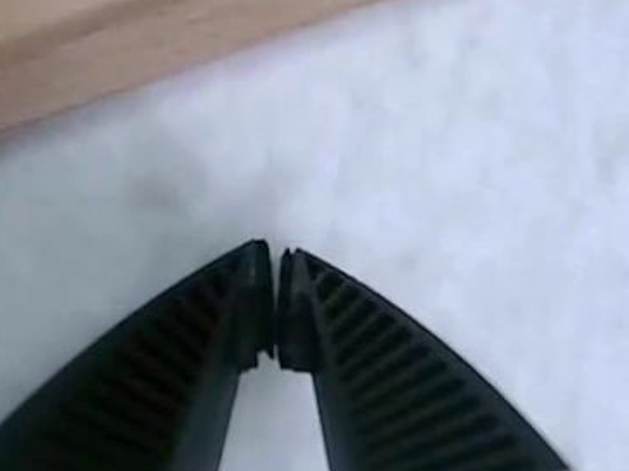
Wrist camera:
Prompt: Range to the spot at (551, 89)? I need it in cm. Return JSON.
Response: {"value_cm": 14.9}

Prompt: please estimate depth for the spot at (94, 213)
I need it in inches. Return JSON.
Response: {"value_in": 5.7}

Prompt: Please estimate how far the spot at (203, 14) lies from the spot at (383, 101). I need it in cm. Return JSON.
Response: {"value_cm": 3.7}

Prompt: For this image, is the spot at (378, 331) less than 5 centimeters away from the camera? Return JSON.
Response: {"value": false}

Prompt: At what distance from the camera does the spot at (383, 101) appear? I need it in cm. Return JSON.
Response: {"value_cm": 14.5}

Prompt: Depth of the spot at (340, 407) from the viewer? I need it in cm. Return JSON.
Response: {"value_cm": 9.9}

